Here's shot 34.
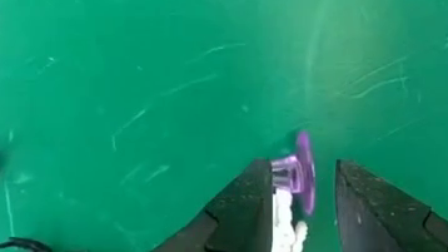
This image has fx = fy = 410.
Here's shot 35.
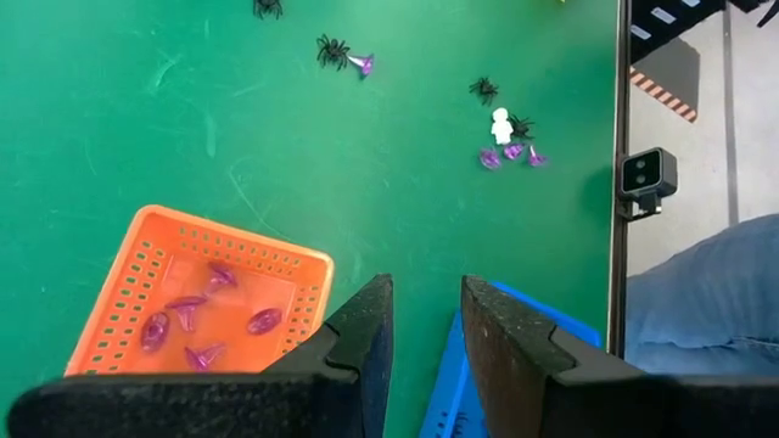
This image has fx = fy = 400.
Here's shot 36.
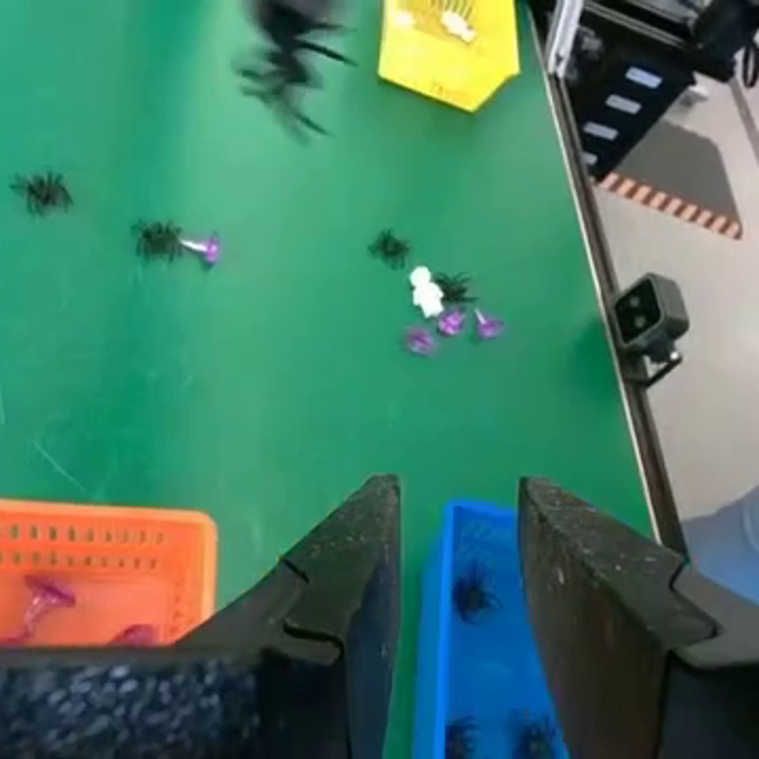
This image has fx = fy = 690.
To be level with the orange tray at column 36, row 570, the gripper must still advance 15.0 cm.
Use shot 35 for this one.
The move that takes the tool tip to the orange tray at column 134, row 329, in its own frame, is 16.4 cm left, 8.4 cm down and 10.0 cm forward.
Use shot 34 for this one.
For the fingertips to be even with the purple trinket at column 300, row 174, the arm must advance 1.3 cm.
